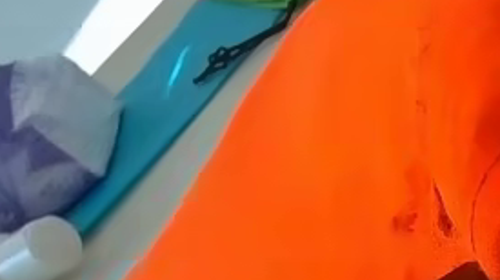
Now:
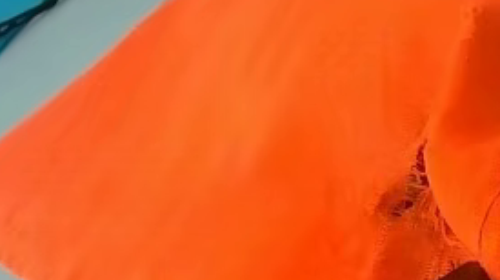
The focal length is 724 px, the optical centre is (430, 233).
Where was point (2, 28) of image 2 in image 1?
[233, 51]
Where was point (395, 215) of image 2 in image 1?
moved
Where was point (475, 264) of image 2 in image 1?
on the gripper
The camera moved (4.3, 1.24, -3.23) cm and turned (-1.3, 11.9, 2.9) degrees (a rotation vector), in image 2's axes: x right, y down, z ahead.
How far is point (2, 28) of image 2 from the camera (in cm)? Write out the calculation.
In image 1: (233, 51)
Lens distortion: too large to triangulate
Depth by eye ≈ 38.1 cm
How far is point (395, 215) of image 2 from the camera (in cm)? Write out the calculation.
In image 1: it moved, so can't triangulate
Depth by eye ≈ 13.1 cm
